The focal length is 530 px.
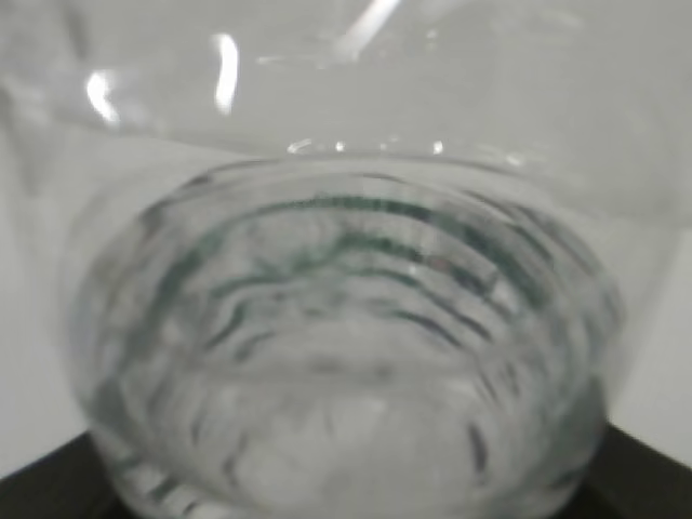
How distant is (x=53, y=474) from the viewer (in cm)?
6.8

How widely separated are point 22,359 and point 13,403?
30mm

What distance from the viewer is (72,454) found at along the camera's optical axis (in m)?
0.074

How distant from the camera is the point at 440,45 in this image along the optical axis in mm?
334

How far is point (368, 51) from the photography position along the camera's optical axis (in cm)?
33.4

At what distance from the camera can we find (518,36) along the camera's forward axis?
0.334 meters

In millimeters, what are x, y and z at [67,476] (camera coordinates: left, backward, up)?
(35, -68, -30)

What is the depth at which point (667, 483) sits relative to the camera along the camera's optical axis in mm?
64

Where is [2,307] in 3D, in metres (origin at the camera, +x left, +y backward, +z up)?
(0.200, -0.309, -0.039)

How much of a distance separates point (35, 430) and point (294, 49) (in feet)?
0.820

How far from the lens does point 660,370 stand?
25.5 centimetres

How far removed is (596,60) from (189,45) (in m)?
0.253

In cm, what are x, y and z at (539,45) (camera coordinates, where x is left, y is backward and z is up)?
(-11.9, -33.4, 12.2)

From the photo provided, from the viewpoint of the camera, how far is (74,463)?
0.071 m

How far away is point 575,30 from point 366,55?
5.15 inches

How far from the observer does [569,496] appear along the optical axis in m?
0.066

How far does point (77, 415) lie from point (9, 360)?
0.201 ft
